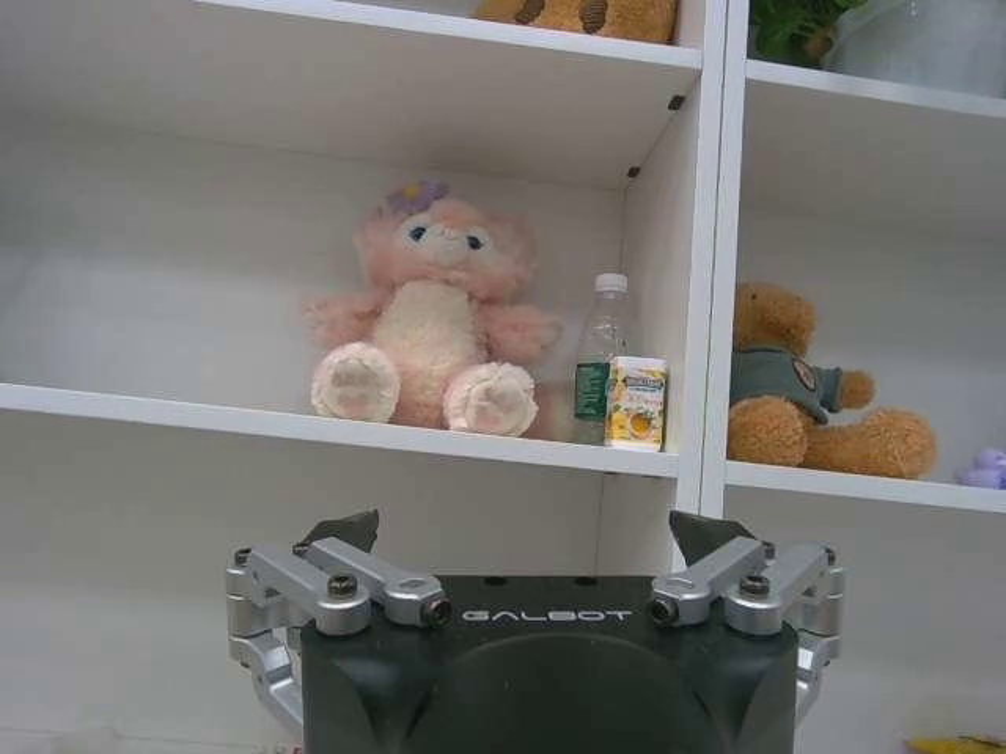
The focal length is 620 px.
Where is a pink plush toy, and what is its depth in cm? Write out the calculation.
Pixel: (431, 344)
Endpoints: (347, 296), (554, 318)
Size in the image = √((554 − 347)² + (318 − 296)²) = 208 px
Actual size ≈ 20.2 cm
Depth = focal length × actual size / size in the image = 620 × 20.2 / 208 = 60.2 cm
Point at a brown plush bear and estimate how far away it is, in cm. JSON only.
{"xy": [885, 443], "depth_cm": 53.2}
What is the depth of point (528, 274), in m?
0.65
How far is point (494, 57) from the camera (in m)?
0.53
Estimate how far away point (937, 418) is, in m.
0.75
